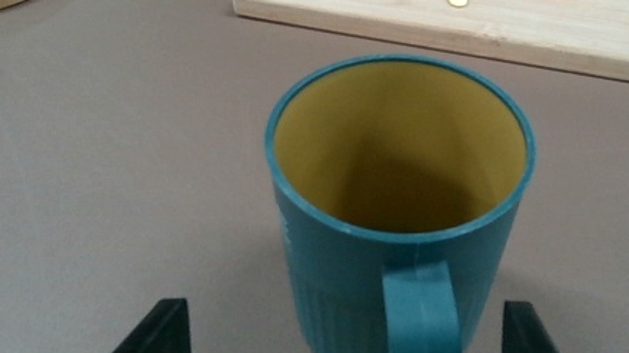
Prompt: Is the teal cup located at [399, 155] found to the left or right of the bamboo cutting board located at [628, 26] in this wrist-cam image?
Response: Left

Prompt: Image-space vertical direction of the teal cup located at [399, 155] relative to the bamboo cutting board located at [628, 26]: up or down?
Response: Down

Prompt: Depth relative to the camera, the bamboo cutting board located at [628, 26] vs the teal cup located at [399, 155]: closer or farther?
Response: Farther

